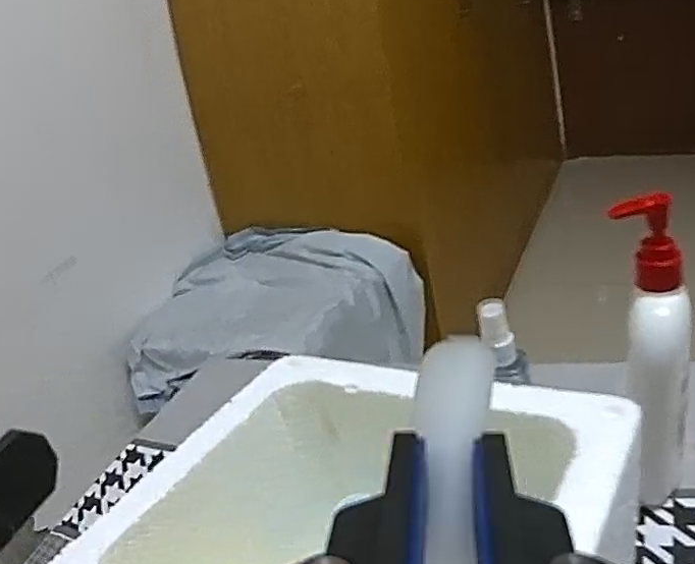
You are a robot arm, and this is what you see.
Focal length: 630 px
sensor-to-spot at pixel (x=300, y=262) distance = 4.9 feet
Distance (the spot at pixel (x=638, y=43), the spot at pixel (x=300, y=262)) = 9.3 feet
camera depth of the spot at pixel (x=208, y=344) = 4.2 feet
